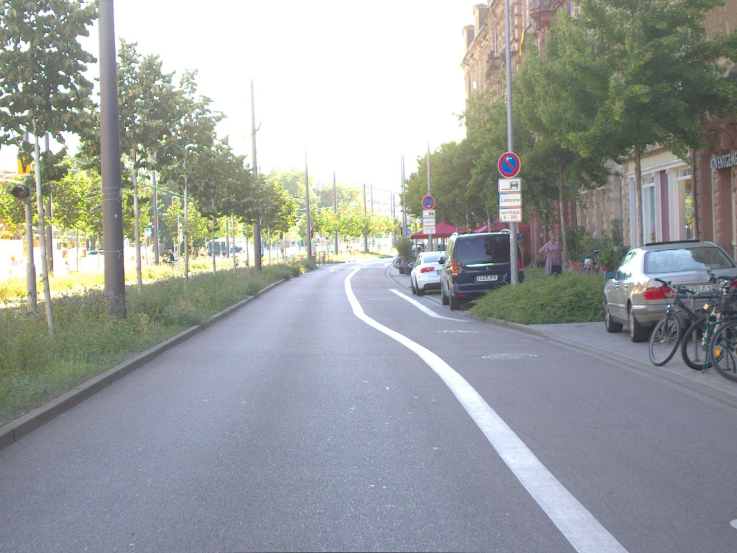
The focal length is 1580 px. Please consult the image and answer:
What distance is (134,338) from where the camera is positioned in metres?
22.9

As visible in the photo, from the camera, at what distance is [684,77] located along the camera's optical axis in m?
31.3

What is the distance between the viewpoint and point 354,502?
9776 millimetres

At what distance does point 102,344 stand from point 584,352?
7360 mm

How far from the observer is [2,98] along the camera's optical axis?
21686 millimetres

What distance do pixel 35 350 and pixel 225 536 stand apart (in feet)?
35.0

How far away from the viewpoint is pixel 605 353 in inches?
905

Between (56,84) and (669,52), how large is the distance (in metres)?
14.3

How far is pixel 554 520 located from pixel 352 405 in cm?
677

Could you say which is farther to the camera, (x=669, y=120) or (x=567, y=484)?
(x=669, y=120)

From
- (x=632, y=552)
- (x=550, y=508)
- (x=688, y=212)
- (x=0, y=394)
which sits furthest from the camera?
(x=688, y=212)

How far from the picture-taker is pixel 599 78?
30.8 metres

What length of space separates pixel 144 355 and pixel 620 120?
12.9m

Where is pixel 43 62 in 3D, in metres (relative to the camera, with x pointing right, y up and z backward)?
(-4.38, 2.86, -21.20)

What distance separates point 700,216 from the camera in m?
50.2

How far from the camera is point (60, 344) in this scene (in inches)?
779

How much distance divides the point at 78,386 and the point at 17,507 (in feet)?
21.7

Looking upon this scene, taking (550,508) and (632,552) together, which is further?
(550,508)

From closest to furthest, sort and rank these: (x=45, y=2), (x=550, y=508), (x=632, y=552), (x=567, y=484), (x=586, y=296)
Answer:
1. (x=632, y=552)
2. (x=550, y=508)
3. (x=567, y=484)
4. (x=45, y=2)
5. (x=586, y=296)

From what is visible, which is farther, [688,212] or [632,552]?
[688,212]

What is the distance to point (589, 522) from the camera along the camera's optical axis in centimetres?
905

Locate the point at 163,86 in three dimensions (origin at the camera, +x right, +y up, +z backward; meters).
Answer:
(-4.06, 3.73, -31.16)

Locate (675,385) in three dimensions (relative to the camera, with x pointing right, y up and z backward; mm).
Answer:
(3410, -1200, -17564)
